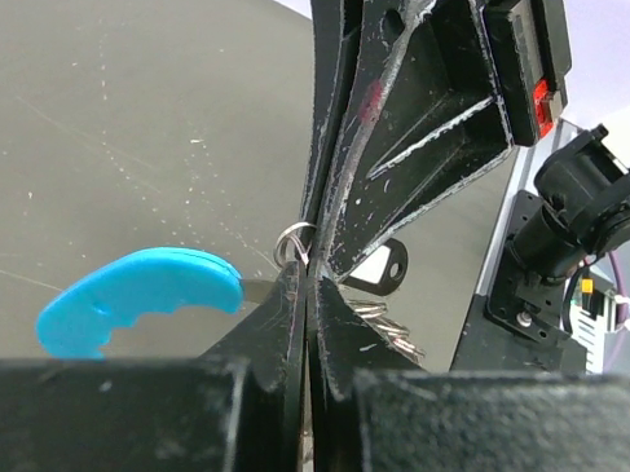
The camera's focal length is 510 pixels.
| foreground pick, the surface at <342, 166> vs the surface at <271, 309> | The surface at <271, 309>. |
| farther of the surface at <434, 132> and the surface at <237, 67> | The surface at <237, 67>. |
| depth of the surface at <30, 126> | 45.9 centimeters. |
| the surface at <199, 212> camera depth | 45.3 centimeters. |
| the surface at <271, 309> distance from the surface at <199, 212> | 36.3 centimeters. |
